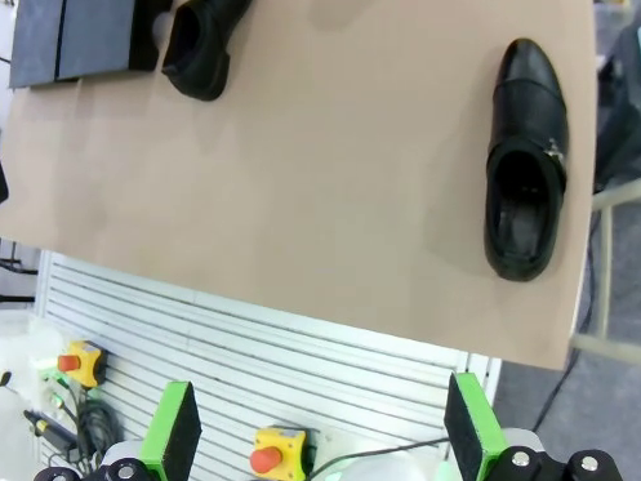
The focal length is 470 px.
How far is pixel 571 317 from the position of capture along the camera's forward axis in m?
0.46

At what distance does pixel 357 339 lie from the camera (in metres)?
0.70

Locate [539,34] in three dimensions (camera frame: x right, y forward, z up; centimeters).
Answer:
(26.7, 49.2, 25.3)

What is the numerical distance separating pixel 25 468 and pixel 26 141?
0.87 metres

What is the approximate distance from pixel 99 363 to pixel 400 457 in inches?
25.44

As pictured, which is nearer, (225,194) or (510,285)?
(510,285)

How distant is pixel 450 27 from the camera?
21.21 inches

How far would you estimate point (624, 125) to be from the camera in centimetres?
93.2

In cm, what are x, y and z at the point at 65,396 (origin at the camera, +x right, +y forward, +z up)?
(-57.5, 90.9, -34.8)

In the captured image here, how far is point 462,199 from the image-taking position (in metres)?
0.52

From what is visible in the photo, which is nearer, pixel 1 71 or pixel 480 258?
pixel 480 258

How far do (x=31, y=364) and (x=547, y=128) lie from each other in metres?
1.03

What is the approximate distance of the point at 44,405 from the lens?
906mm

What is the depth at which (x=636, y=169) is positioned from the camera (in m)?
1.18

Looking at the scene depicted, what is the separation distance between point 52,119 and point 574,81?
94.8 cm

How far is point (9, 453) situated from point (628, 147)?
183.6cm

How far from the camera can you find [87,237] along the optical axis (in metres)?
0.77

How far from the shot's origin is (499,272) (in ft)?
1.47

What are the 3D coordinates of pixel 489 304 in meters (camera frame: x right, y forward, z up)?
(0.189, 0.499, -0.071)

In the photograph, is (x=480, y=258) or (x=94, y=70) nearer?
(x=480, y=258)

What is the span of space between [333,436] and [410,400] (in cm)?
14.2

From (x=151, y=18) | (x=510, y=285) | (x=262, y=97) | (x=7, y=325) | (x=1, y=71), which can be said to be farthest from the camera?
(x=1, y=71)

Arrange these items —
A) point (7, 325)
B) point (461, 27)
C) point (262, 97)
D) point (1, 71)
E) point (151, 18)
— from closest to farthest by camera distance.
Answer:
1. point (461, 27)
2. point (262, 97)
3. point (151, 18)
4. point (7, 325)
5. point (1, 71)
